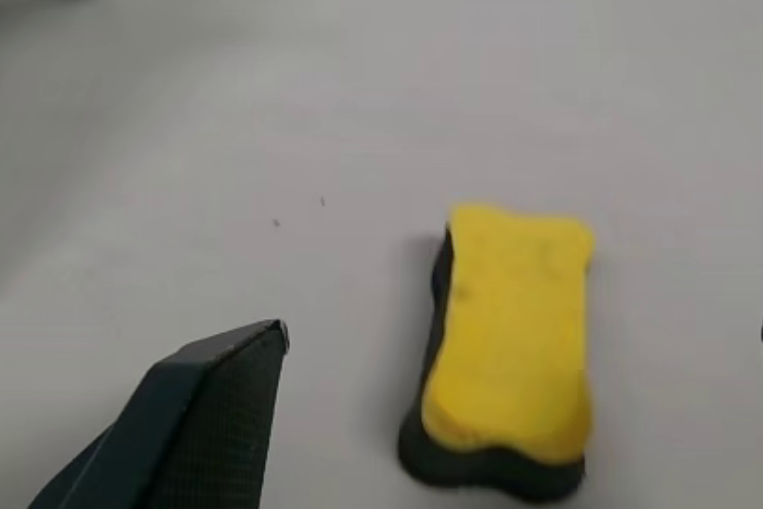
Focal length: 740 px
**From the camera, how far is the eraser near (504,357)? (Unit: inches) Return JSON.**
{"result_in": 5.7}

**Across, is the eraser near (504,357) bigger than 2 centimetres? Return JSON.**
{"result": true}

